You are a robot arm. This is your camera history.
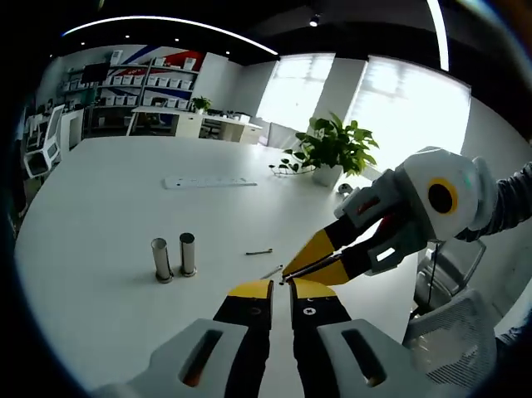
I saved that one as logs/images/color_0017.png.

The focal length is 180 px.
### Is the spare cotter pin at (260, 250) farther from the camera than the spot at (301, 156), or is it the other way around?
the spot at (301, 156)

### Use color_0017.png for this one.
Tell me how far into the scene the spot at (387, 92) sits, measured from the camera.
Its depth is about 1.89 metres.

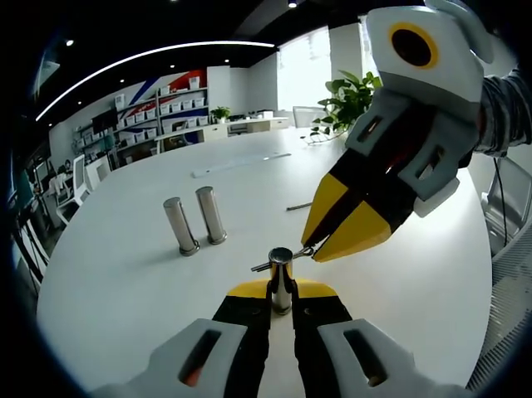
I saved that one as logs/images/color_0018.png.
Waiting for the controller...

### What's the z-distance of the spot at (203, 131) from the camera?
The camera is 2.45 metres from the spot at (203, 131).

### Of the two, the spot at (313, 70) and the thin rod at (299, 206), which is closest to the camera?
Closer: the thin rod at (299, 206)

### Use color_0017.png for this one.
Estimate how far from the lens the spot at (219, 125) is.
It's roughly 3.60 metres from the lens.

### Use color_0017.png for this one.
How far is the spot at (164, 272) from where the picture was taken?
Approximately 0.18 metres.

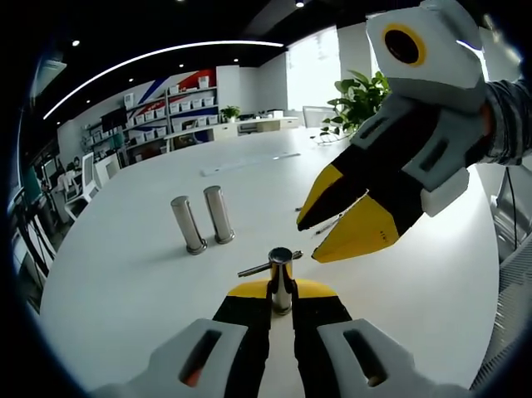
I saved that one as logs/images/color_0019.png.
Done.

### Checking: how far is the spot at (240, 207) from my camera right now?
Approximately 0.27 metres.

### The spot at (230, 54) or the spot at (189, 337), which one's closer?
The spot at (189, 337) is closer.

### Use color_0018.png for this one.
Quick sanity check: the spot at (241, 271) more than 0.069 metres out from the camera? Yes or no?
yes

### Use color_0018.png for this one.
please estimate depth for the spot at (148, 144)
I'd estimate 3.77 metres.

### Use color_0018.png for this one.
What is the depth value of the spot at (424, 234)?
The depth is 0.18 metres.

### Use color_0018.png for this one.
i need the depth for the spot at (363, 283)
Estimated at 0.14 metres.

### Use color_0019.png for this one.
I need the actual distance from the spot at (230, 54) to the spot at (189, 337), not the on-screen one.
Close to 5.83 metres.

